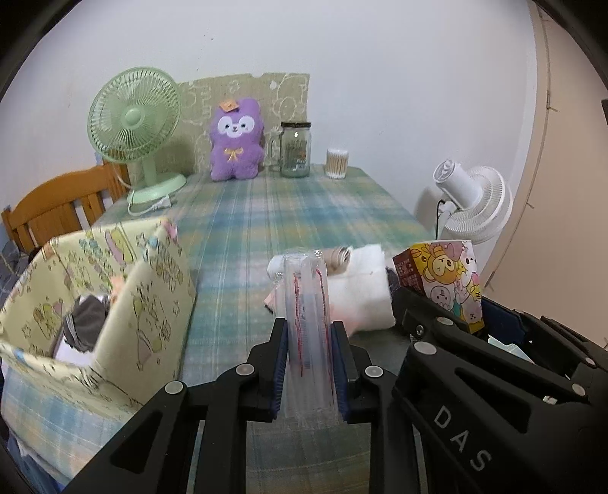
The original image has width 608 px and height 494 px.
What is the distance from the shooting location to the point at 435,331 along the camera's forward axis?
0.243ft

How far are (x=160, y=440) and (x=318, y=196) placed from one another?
463 millimetres

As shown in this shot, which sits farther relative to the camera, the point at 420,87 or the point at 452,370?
the point at 420,87

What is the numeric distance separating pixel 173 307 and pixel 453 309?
19.9 cm

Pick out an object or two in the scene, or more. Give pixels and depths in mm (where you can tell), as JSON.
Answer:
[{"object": "yellow fabric storage box", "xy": [99, 300]}, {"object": "glass jar", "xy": [295, 150]}, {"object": "purple plush", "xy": [236, 140], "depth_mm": 480}, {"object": "beige roll", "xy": [339, 258], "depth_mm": 214}, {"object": "green fan", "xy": [133, 125], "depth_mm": 304}, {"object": "cotton swab tub", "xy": [336, 163], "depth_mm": 541}]

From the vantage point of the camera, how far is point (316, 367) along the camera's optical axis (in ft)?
0.326

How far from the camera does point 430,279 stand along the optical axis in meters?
0.104

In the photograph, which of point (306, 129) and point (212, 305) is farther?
point (306, 129)

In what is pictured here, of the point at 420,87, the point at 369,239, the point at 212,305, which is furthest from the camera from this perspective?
the point at 420,87

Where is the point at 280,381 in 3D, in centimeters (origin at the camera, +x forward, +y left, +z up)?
(7.7, 0.9, -4.2)

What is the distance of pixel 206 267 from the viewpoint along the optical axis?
0.909ft

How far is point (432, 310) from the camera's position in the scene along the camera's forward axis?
0.303ft

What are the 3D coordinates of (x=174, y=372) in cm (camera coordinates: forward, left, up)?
(15.4, 10.7, -8.7)

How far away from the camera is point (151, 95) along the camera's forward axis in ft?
0.967

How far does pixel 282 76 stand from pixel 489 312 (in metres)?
0.667

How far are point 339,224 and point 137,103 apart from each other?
47.3 centimetres

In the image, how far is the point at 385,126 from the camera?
598 mm

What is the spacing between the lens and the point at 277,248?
314mm
